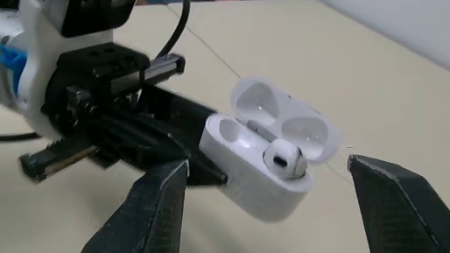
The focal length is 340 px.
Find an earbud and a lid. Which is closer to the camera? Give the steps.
Earbud: at (284, 159), depth ~ 12.2 cm
Lid: at (269, 109), depth ~ 14.4 cm
Comparison: 12.2 < 14.4
Closer: earbud
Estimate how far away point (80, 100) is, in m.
0.152
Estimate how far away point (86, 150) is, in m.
0.151
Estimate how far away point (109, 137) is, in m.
0.154
